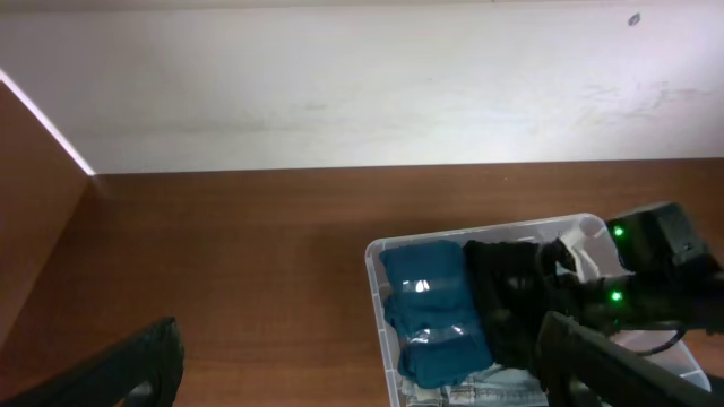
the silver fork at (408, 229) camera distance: Silver fork not visible
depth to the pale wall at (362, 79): 0.657 metres
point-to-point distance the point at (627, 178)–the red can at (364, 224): Not visible
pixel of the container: (379, 305)
